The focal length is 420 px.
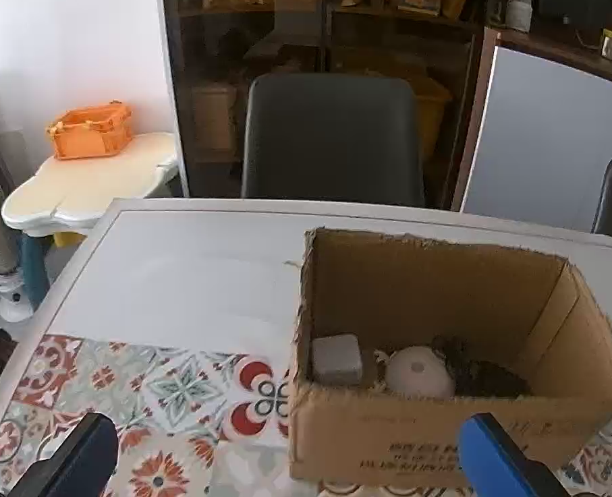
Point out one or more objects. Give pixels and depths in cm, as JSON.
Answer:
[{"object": "orange crate", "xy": [91, 131], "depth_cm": 128.0}, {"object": "open cardboard box", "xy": [435, 434], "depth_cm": 22.9}, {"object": "small grey cube", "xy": [337, 358], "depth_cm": 36.1}]

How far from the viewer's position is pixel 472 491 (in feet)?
0.965

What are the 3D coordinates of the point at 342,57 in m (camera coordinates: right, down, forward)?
(0.106, -0.543, 1.086)

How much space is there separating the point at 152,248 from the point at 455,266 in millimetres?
403

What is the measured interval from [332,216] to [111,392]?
0.390 m

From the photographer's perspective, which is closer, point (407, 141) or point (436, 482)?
point (436, 482)

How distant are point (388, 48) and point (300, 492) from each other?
43.66 inches

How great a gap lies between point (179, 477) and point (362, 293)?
227 mm

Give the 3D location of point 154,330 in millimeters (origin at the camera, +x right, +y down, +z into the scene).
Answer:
(-169, 89, 435)

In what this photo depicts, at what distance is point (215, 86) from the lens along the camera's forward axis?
1136 millimetres

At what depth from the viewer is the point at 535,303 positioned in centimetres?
34.1

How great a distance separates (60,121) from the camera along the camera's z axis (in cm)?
136.1

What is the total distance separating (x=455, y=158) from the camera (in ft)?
3.808

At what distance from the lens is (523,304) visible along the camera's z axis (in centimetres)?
34.4

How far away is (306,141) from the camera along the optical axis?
0.883 meters

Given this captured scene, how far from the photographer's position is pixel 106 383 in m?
0.375

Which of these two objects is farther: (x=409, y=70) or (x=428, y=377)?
(x=409, y=70)

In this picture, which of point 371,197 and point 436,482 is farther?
point 371,197
